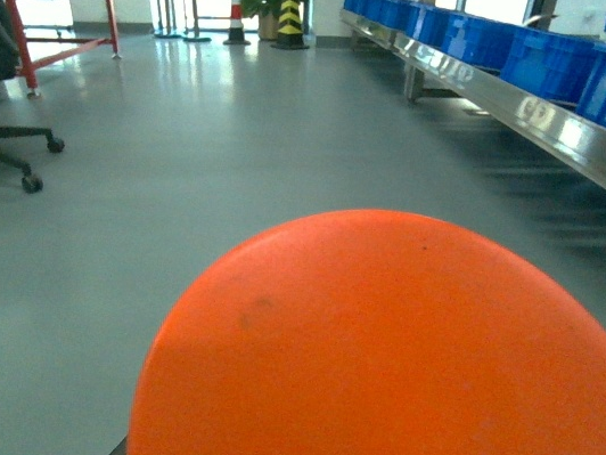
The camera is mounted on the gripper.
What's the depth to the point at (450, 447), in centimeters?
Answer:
6.7 cm
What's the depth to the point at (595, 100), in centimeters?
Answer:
105.8 cm
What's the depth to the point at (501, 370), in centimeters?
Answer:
7.5 cm
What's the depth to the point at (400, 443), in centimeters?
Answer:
6.7 cm
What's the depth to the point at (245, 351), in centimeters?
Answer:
7.7 cm
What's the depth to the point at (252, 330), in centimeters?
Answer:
7.9 cm
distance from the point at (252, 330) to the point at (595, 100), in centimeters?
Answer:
122.3 cm
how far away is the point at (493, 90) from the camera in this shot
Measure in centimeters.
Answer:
143.4 cm
